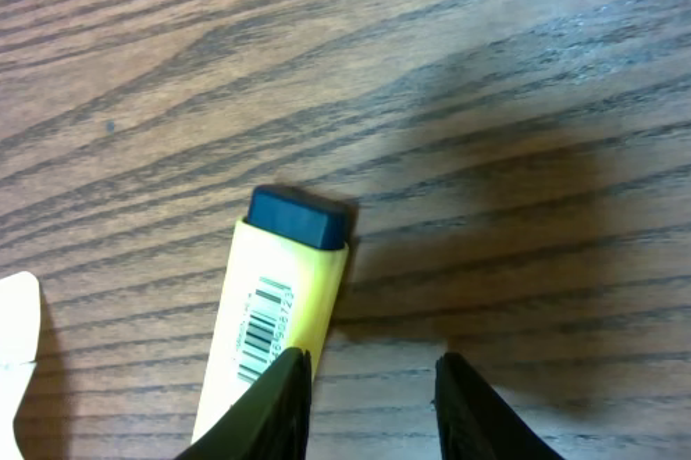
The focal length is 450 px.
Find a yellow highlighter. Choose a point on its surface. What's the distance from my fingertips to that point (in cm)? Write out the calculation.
Where the fingertips would meet: pixel (376, 373), depth ≈ 9.5 cm
Yellow highlighter: pixel (289, 235), depth ≈ 9.9 cm
Forward = object depth - fingertip depth = 9.9 - 9.5 = 0.4 cm
Right of the fingertips ≈ -1.9 cm
Down from the fingertips ≈ -2.9 cm
Straight-line distance = √(forward² + right² + down²) = √(0.4² + (-1.9)² + (-2.9)²) = 3.5 cm
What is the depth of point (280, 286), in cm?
10.0
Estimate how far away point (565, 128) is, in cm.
9.0
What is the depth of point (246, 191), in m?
0.11
